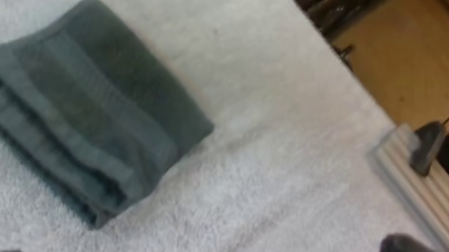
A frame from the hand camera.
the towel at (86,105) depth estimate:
43.2 centimeters
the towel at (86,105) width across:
15.6 centimeters
